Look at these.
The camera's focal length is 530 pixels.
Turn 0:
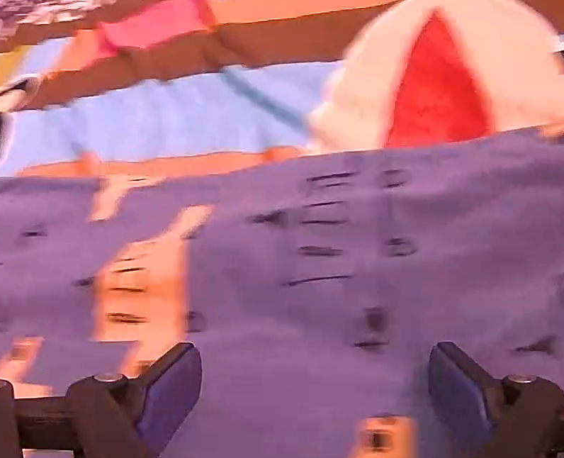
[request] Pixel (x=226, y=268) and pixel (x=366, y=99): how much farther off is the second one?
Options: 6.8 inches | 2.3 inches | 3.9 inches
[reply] 2.3 inches
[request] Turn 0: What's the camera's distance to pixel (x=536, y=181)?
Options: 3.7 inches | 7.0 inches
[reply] 7.0 inches
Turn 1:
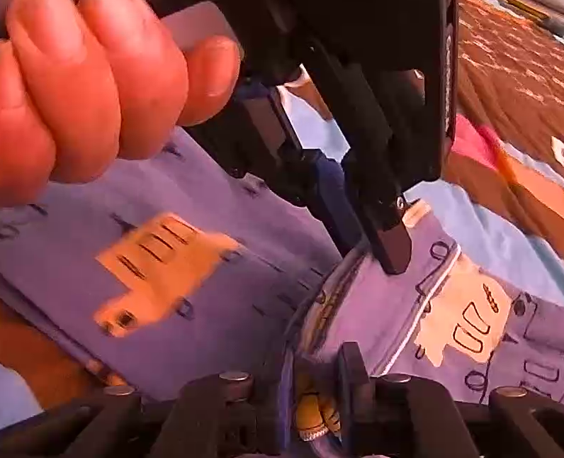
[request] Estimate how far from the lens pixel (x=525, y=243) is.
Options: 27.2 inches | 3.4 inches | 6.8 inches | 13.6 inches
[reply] 13.6 inches
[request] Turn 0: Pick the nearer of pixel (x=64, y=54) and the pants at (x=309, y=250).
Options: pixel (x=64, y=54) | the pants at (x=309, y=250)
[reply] the pants at (x=309, y=250)
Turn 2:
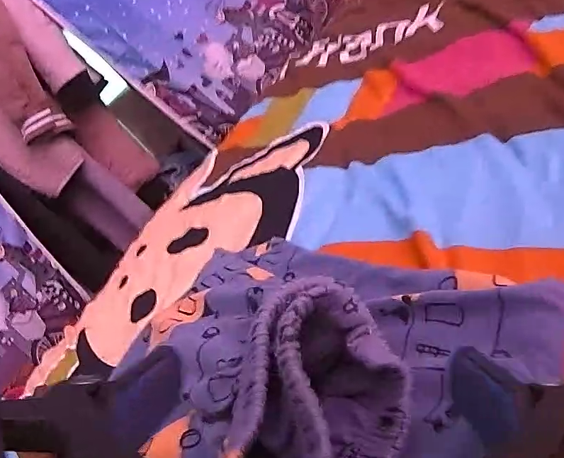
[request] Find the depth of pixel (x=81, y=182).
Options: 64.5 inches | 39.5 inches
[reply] 39.5 inches
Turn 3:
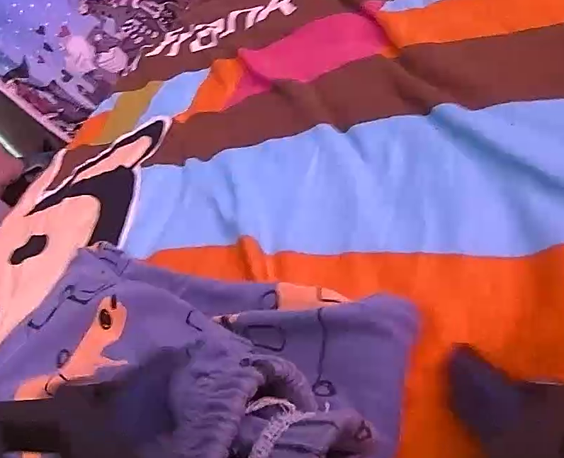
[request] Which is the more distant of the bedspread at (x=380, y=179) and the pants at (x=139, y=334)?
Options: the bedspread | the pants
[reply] the bedspread
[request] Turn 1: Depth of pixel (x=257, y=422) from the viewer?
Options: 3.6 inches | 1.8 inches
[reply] 3.6 inches
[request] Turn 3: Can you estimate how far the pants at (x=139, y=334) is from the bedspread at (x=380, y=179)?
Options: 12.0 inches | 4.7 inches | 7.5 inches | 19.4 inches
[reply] 4.7 inches
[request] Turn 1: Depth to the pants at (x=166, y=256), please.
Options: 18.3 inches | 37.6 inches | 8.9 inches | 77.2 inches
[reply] 8.9 inches
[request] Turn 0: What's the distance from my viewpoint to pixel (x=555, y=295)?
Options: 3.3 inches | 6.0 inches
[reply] 6.0 inches
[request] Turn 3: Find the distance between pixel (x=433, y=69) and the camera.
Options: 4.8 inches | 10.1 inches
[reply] 10.1 inches
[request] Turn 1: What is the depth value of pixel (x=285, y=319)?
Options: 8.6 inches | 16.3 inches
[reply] 8.6 inches
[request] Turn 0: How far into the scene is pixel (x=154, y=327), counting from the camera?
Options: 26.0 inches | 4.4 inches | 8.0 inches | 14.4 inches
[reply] 8.0 inches
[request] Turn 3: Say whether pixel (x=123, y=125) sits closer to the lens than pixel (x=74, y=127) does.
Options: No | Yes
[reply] Yes
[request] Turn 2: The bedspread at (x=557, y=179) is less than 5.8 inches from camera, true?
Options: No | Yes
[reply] No
